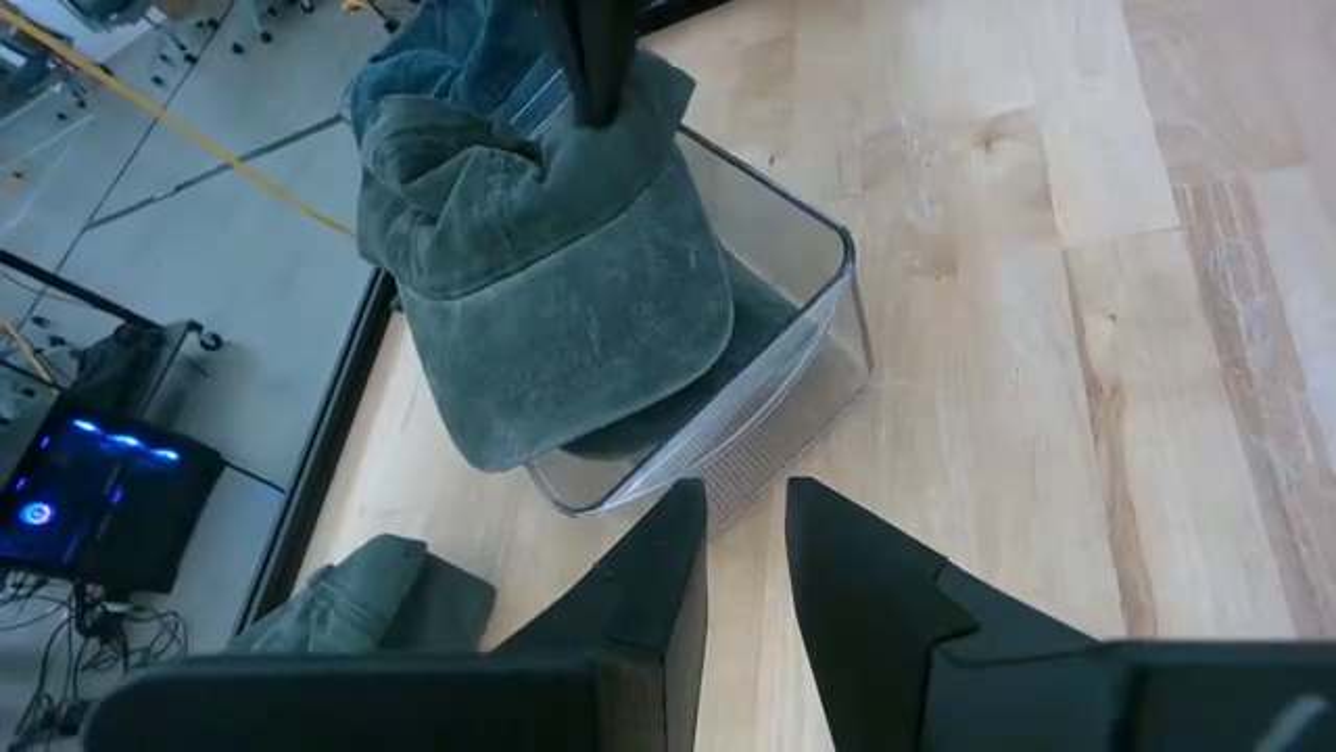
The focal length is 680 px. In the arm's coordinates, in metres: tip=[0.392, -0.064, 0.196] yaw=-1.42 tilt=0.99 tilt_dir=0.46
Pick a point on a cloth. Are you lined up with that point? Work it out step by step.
Cloth: pixel (387, 602)
Where the gripper would land if lowered straight down: (916, 688)
Error right in the image ≈ -0.243 m
Error up in the image ≈ 0.049 m
Image right, in the arm's axes = (cos(yaw), sin(yaw)) = (cos(-1.42), sin(-1.42)) = (0.150, -0.989)
Image up, in the arm's axes = (-sin(yaw), cos(yaw)) = (0.989, 0.150)
Move = error right × image right + error up × image up = -0.243 × (0.150, -0.989) + 0.049 × (0.989, 0.150) = (0.012, 0.248) m
Target = tip + move = (0.392, -0.064) + (0.012, 0.248) = (0.404, 0.184) m
Length of the move = √(0.012² + 0.248²) = 0.248 m
Lined up (within 0.02 m)? 0.248 ≥ 0.02, so no
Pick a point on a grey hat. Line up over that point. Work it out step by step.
Grey hat: pixel (539, 239)
Where the gripper would land if lowered straight down: (916, 688)
Error right in the image ≈ -0.075 m
Error up in the image ≈ 0.118 m
Image right, in the arm's axes = (cos(yaw), sin(yaw)) = (cos(-1.42), sin(-1.42)) = (0.150, -0.989)
Image up, in the arm's axes = (-sin(yaw), cos(yaw)) = (0.989, 0.150)
Move = error right × image right + error up × image up = -0.075 × (0.150, -0.989) + 0.118 × (0.989, 0.150) = (0.105, 0.092) m
Target = tip + move = (0.392, -0.064) + (0.105, 0.092) = (0.497, 0.028) m
Length of the move = √(0.105² + 0.092²) = 0.140 m
Lined up before moving (within 0.02 m)? 0.140 ≥ 0.02, so no
